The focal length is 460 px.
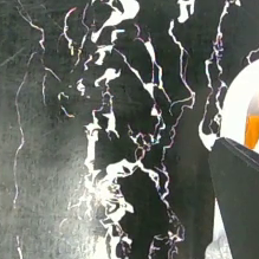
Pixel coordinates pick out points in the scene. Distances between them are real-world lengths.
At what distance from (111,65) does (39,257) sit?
0.170 m

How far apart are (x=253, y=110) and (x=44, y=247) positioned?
0.202 m

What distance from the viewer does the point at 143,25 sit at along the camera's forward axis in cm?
38.5

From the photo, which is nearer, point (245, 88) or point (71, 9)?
point (245, 88)

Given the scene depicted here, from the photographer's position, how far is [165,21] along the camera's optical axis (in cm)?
38.5

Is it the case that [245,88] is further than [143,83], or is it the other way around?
[143,83]

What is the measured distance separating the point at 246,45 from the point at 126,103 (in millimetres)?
109

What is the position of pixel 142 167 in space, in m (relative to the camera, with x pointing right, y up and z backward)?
(0.010, -0.030, -0.387)

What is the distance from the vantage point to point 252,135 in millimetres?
336

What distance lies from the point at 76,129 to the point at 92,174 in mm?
39

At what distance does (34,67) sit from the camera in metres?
0.385

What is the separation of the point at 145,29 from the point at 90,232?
0.571ft

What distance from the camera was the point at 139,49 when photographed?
1.265 feet

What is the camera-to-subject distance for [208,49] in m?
0.386

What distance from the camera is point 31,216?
38.7 centimetres

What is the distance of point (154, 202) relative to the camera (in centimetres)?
38.8

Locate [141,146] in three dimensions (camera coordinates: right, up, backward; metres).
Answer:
(0.009, -0.013, -0.387)

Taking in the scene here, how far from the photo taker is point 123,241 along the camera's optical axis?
15.28 inches

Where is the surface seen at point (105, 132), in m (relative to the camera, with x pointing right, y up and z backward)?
(-0.020, -0.001, -0.387)
